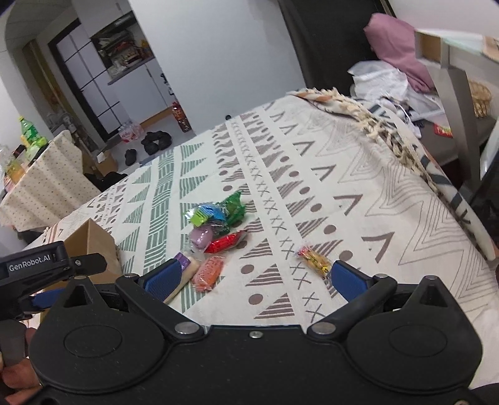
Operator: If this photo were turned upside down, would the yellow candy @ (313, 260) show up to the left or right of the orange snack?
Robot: left
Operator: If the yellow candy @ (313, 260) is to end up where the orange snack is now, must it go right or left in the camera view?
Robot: left
